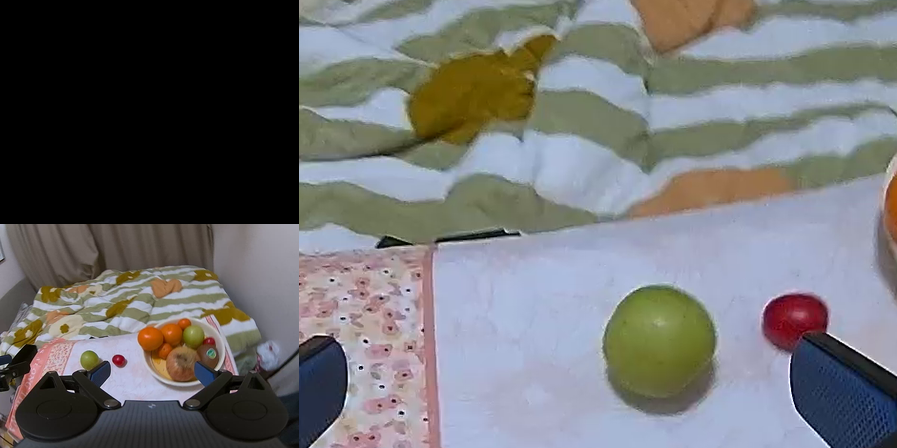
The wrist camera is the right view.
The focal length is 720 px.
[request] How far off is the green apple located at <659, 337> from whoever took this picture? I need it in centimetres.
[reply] about 31.6 cm
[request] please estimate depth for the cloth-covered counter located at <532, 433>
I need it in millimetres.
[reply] about 323 mm
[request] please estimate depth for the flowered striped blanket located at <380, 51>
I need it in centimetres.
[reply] about 87.3 cm
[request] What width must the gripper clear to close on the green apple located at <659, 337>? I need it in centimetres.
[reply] about 5.2 cm
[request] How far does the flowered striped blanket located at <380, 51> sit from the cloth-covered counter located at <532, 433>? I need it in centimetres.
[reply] about 65.8 cm
